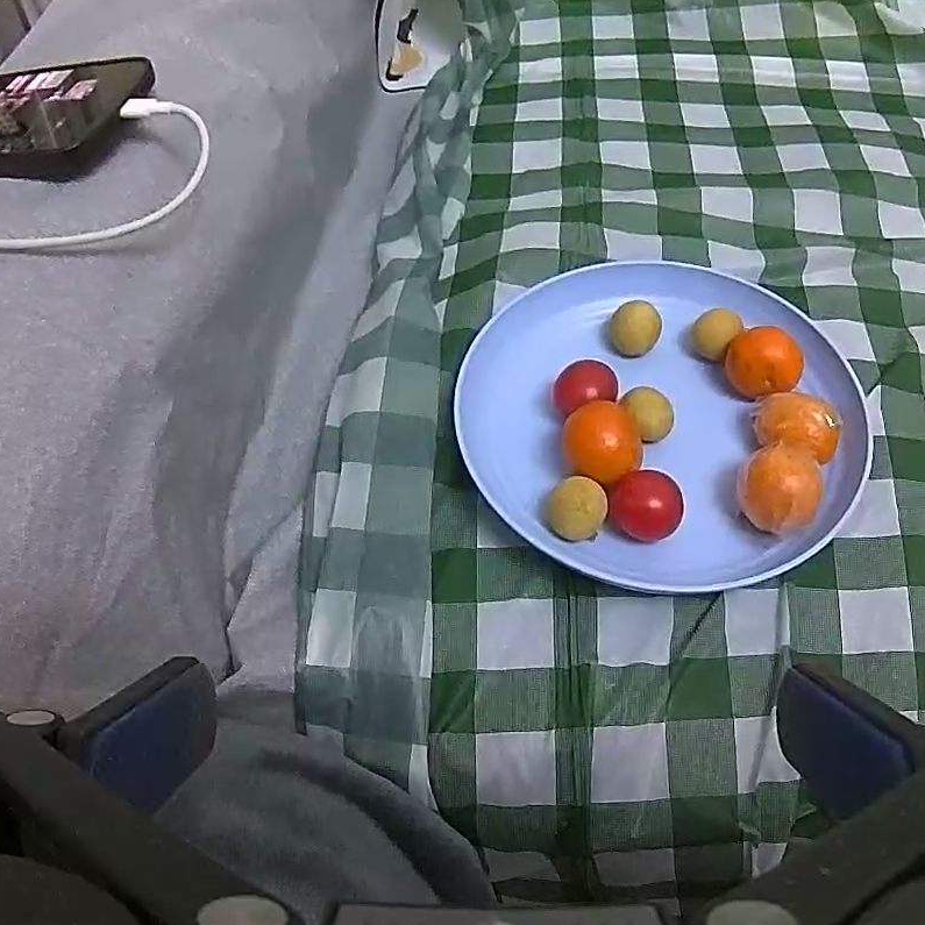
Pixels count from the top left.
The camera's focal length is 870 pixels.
The width across the round red tomato located at [645, 503] works out to 3 cm.
Comparing the light blue plate and the phone, the more distant object is the light blue plate.
From the image, the width of the light blue plate is estimated at 19 cm.
Relative to the camera, the round red tomato located at [645, 503] sits at a depth of 36 cm.
